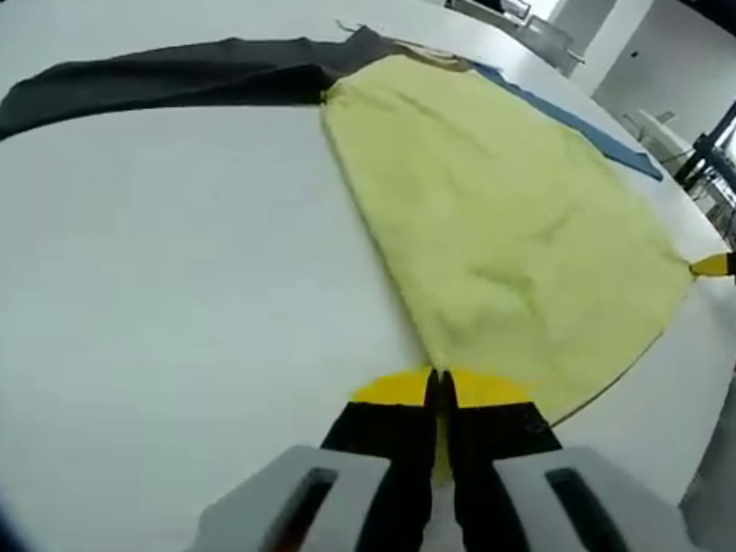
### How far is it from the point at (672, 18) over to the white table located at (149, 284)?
about 559.1 centimeters

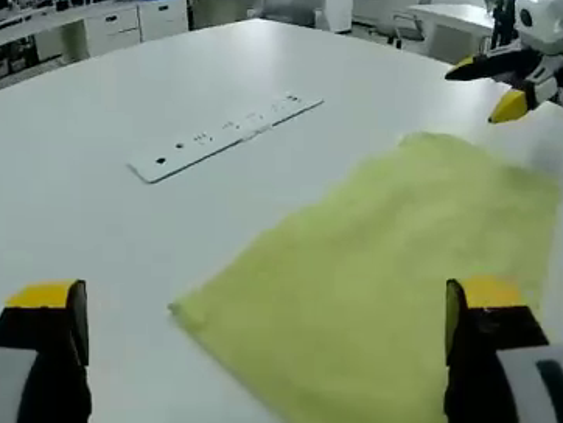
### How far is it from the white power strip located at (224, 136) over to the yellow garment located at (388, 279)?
about 25.5 centimeters

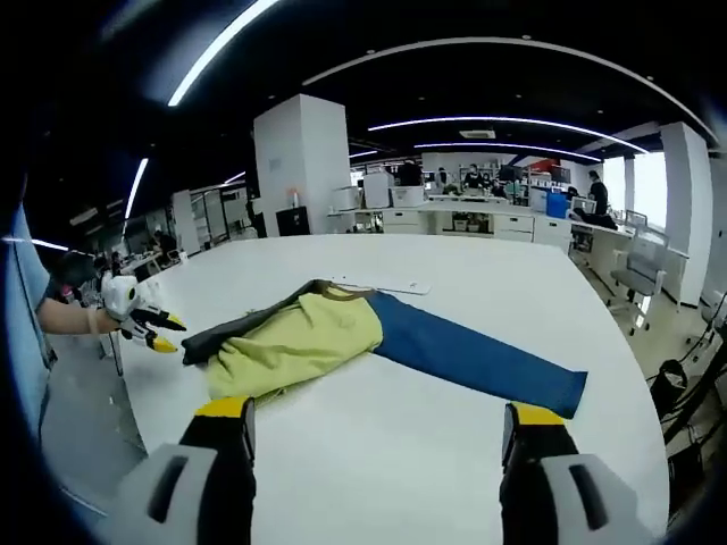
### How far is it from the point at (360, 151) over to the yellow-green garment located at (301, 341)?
about 579.0 centimeters

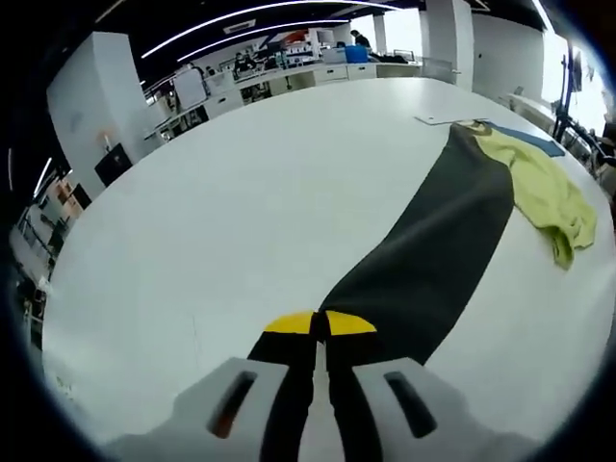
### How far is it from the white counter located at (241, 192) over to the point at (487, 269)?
about 29.1 centimeters

